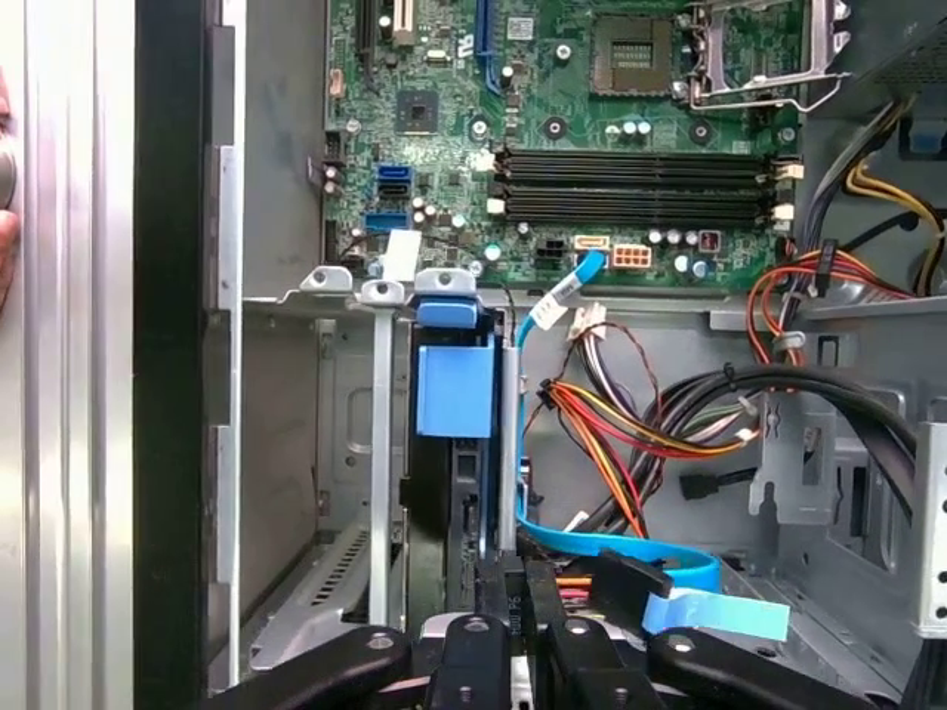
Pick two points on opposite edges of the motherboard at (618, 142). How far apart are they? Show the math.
True span ≈ 24.3 cm
Edge pixels: (325, 136), (796, 146)
Span in the image = √((796 - 325)² + (146 - 136)²) = 471 px
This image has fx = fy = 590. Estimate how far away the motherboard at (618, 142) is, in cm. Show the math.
Distance from the camera = focal length × true span / span in the image = 590 × 24.3 / 471 = 30.4 cm
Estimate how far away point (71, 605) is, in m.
0.340
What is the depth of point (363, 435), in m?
0.329
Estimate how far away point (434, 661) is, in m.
0.106
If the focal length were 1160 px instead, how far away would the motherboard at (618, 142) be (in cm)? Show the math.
Distance from the camera = focal length × true span / span in the image = 1160 × 24.3 / 471 = 59.8 cm
